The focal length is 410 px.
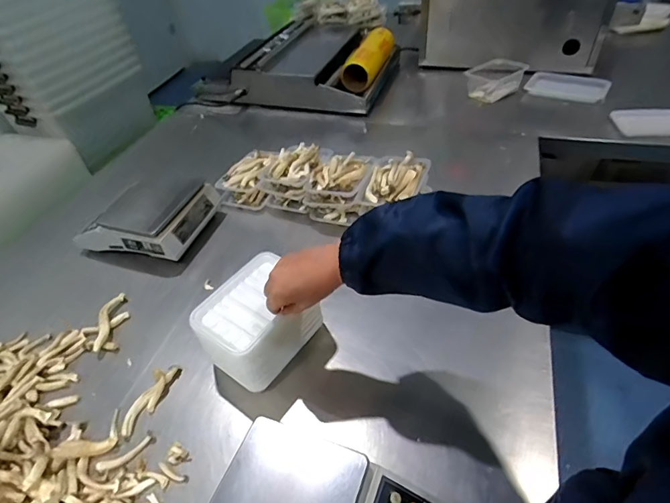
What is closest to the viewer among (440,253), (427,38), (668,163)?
(440,253)

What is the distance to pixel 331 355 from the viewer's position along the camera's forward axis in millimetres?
637

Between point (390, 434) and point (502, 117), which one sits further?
point (502, 117)

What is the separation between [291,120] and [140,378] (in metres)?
0.923

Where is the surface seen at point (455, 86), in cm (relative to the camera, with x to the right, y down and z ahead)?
(38.1, -52.2, 130.1)

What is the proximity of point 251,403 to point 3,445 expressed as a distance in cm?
31.0

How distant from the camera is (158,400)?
1.966 feet

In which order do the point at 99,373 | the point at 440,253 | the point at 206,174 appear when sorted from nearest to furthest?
the point at 440,253, the point at 99,373, the point at 206,174

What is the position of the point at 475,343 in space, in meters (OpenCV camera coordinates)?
(0.215, 0.140, 0.628)

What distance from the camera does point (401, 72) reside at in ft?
5.135

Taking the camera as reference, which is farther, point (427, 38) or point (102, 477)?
point (427, 38)

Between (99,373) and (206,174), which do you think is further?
(206,174)

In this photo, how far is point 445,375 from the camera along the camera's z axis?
589mm

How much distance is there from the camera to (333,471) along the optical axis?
432 mm

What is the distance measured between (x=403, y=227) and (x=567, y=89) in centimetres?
110.4

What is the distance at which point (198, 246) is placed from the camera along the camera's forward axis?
2.789 ft

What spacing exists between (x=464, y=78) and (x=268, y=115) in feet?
2.045

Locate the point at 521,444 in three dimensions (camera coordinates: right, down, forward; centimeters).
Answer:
(23.2, 24.0, 51.0)

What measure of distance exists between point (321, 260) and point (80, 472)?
415 mm

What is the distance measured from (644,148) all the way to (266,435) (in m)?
1.098

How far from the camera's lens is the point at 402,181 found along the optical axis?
81.1 cm

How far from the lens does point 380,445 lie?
1.717 ft

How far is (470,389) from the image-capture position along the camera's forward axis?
572 mm
